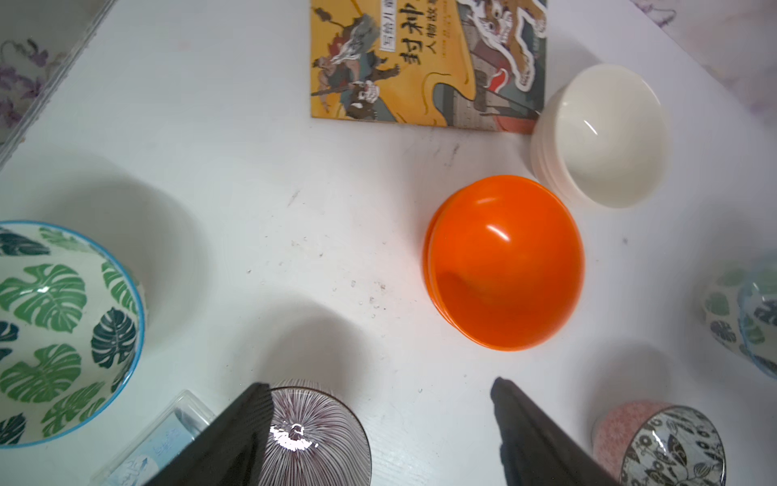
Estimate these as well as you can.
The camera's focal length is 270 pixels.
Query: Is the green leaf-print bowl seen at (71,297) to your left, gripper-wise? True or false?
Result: True.
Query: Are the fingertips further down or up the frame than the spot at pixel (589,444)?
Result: Up.
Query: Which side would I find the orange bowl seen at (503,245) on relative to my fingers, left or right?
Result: Right.
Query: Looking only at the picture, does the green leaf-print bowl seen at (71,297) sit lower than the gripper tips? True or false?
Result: False.
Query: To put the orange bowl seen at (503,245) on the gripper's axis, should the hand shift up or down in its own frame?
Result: Down.
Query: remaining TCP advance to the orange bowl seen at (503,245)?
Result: 14.7 cm.
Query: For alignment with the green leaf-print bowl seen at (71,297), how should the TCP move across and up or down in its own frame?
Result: Left: 22.7 cm and down: 3.7 cm.
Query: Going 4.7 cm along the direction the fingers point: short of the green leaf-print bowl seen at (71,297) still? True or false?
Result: True.
